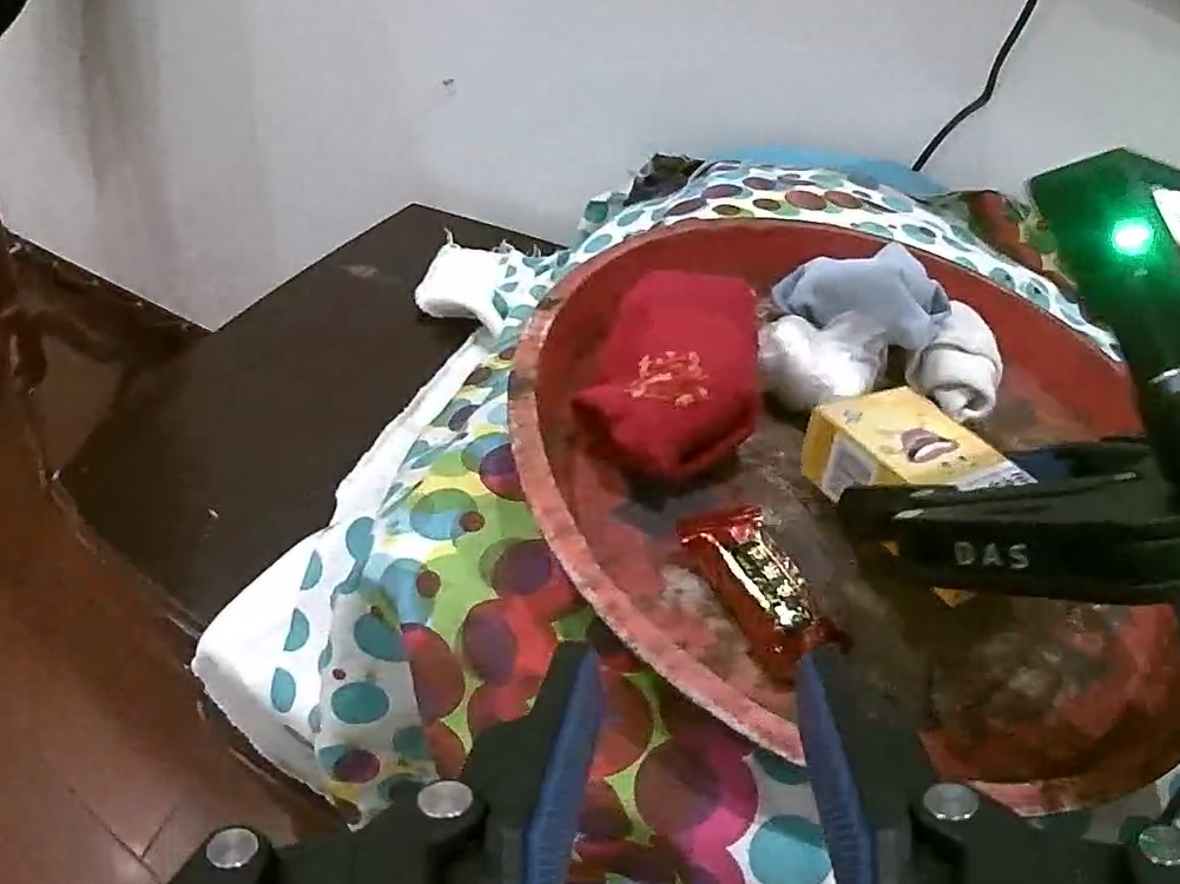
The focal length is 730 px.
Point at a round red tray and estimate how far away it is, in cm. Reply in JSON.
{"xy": [1111, 711], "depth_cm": 23.0}
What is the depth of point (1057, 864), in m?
0.067
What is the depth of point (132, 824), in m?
0.564
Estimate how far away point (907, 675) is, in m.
0.229
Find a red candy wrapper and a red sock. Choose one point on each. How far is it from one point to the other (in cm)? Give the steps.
Red candy wrapper: at (731, 551), depth ≈ 23.0 cm
Red sock: at (672, 402), depth ≈ 24.7 cm
Difference in the image plane ≈ 5.3 cm
Depth difference = 24.7 − 23.0 = 1.7 cm
Straight-line distance = √(difference in the image plane² + depth difference²) = √(5.3² + 1.7²) = 5.6 cm
